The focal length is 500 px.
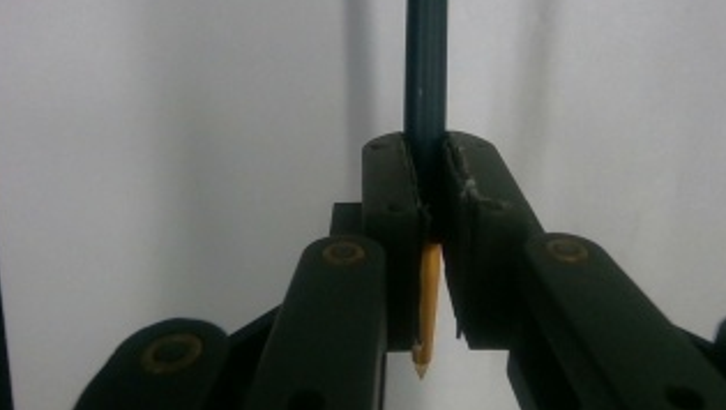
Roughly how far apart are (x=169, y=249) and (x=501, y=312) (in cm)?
11.8

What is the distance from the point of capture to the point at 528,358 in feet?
0.238

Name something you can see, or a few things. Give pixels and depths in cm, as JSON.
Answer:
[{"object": "pencil", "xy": [427, 28], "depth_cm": 8.6}]

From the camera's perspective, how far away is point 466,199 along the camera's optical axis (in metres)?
0.080

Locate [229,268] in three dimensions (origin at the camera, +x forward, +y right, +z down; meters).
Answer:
(0.162, -0.042, 0.020)

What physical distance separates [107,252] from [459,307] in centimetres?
12.8

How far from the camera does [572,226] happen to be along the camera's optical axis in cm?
15.1

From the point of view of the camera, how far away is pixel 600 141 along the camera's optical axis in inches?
5.79

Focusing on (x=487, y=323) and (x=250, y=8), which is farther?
(x=250, y=8)

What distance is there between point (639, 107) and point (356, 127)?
0.280ft

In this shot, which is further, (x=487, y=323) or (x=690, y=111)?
(x=690, y=111)

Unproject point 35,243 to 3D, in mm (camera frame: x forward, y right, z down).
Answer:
(167, -105, 12)

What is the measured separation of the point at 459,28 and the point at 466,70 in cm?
1.2

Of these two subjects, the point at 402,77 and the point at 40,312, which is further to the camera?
the point at 40,312

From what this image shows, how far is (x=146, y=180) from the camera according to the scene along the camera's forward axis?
16.0 cm

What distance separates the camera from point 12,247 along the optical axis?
16.8 cm

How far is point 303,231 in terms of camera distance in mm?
159

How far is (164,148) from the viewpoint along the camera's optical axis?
0.158m
